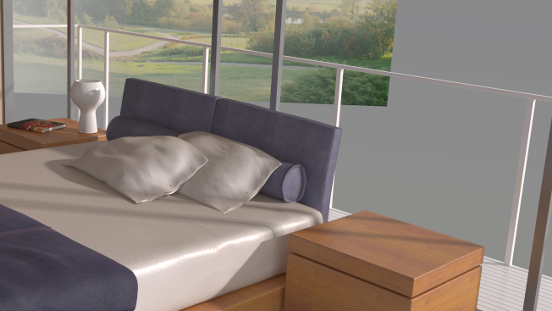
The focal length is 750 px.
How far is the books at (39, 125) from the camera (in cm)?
500.6
